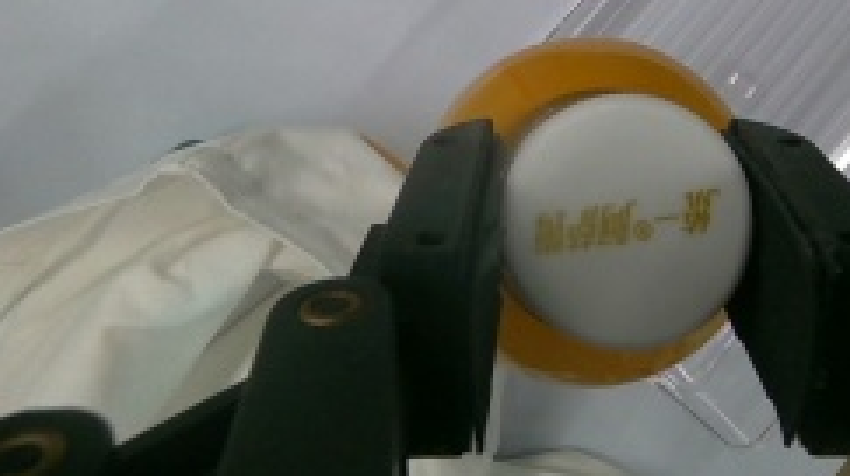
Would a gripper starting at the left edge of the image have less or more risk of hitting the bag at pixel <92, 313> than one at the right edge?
More.
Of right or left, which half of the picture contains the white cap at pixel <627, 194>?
Right.
